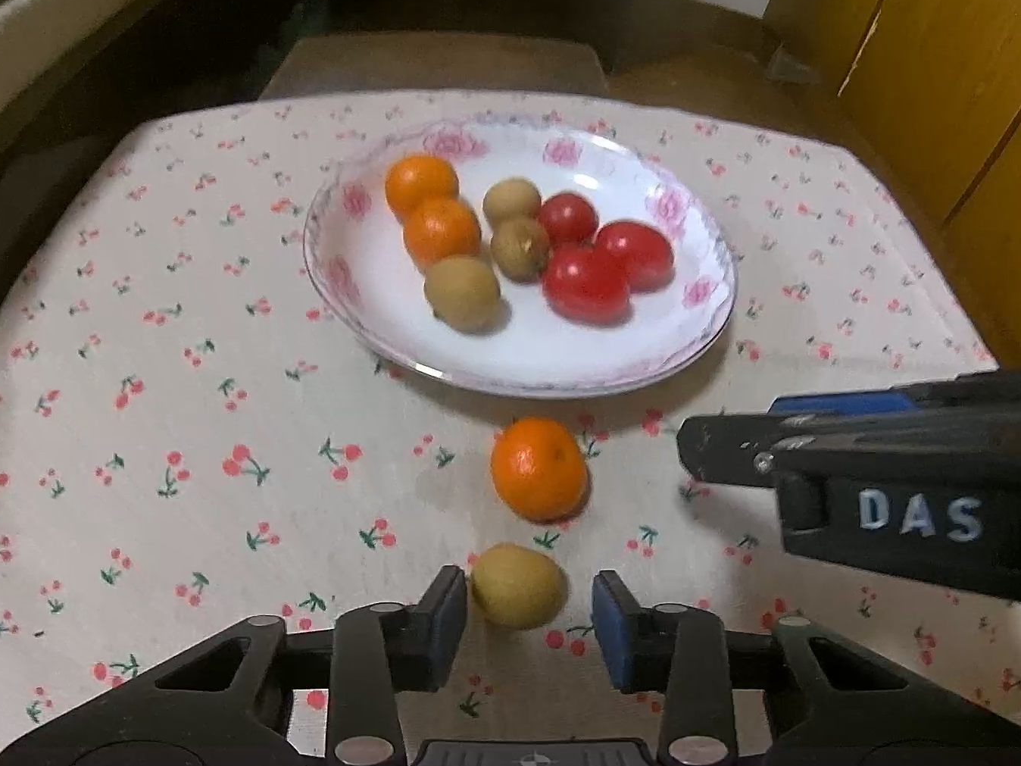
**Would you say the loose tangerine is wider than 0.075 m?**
no

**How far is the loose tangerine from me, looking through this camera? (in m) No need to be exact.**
0.18 m

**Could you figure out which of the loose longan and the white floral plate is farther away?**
the white floral plate

